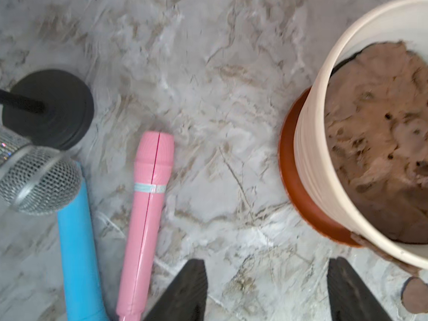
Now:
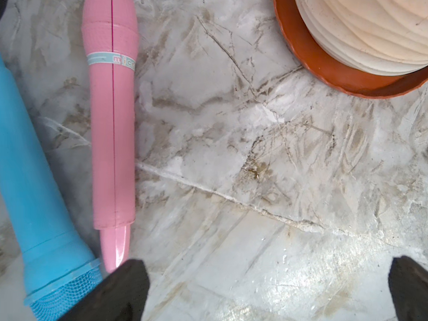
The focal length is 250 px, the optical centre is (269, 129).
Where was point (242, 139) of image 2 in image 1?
[236, 255]
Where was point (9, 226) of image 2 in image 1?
[62, 292]
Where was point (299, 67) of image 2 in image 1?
[292, 201]
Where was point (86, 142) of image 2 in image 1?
[123, 236]
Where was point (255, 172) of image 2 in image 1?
[242, 284]
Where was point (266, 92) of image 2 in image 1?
[262, 217]
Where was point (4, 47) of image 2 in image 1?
[83, 155]
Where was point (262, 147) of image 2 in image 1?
[251, 264]
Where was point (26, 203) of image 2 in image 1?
[77, 287]
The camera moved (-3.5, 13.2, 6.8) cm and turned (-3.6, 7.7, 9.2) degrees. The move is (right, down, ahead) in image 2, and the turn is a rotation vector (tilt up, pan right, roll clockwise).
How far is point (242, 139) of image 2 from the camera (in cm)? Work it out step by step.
Same point in image 1: (236, 255)
Lens distortion: small, but non-square pixels can throw off triangulation
Depth by eye ≈ 26.1 cm
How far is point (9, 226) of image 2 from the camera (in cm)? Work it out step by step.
Same point in image 1: (62, 292)
Lens distortion: small, but non-square pixels can throw off triangulation
Depth by eye ≈ 22.2 cm
